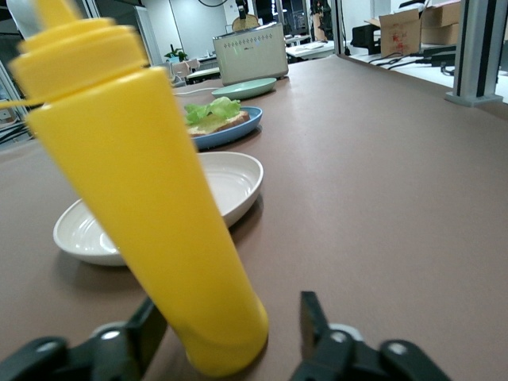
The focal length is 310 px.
Compute the distance between the fingertips and the lettuce leaf. Use cm. Just the number.
43.3

how far left or right do the fingers have to go to be in line with the yellow squeeze bottle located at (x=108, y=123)
Use cm. Just the number. Positive means right.
-3.0

How much lateral travel brings the tool tip in line with the bread slice? Use cm. Just the number. Use signs: + is right.
-6.1

Give me the range from the camera to the yellow squeeze bottle. Use cm. Just the number.
8.4

